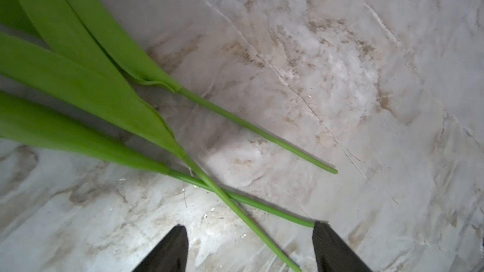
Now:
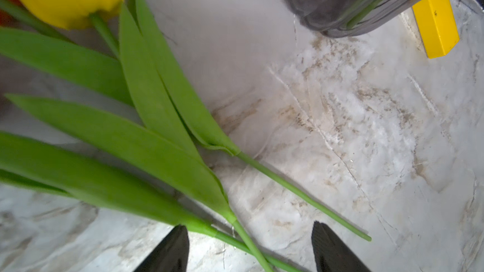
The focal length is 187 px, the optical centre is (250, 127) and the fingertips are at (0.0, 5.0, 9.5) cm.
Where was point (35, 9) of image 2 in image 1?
out of view
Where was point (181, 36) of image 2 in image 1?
out of view
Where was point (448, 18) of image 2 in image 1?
out of view
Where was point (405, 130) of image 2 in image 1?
[366, 62]
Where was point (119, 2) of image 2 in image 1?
out of view
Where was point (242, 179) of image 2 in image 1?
[192, 119]
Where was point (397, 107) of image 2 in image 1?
[355, 39]
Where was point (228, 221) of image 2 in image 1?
[184, 161]
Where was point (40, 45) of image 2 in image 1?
out of view
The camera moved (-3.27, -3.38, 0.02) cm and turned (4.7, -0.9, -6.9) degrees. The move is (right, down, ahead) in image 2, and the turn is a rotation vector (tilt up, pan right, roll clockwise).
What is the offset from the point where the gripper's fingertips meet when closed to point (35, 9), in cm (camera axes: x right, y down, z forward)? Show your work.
Match in image 1: out of view, so can't triangulate
Depth ≈ 7.9 cm
Right of the camera ≈ -9.0 cm
Down from the camera ≈ -4.7 cm
Offset = (right, down, depth) − fingertips = (-9.0, -4.7, 7.9) − (0.0, 5.0, 9.5) = (-9.0, -9.7, -1.6) cm
Between the fingers? no
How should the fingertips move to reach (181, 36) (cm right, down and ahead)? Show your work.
Match in image 1: out of view, so can't triangulate
Depth ≈ 11.4 cm
Right of the camera ≈ -4.2 cm
Down from the camera ≈ -5.2 cm
Offset = (right, down, depth) − fingertips = (-4.2, -5.2, 11.4) − (0.0, 5.0, 9.5) = (-4.2, -10.2, 1.9) cm
Between the fingers? no
